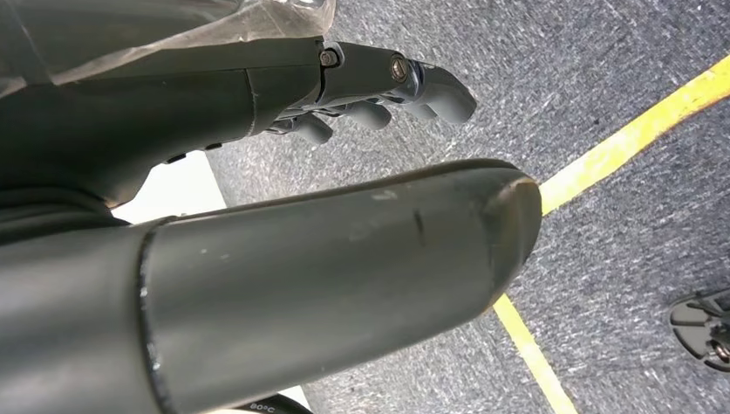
Q1. Is the spot at pixel column 398, row 155 less than 1000 mm from the camera?
A1. Yes

Q2. Based on this photo, what's the distance between the spot at pixel column 412, row 391 and the spot at pixel column 430, row 153 (millimetres)?
A2. 499 mm

Q3. Roughly how far is the spot at pixel column 548, row 303 from the spot at pixel column 398, row 155 in the actual scene (millimetres)?
A3. 357 mm

Q4. how far away is the spot at pixel column 686, row 89 from the spot at pixel column 604, row 286
(Unit: millimetres)
A4. 259 mm

Q5. Please determine whether the spot at pixel column 369, row 18 is closer to the camera than the spot at pixel column 548, row 303.
A5. No

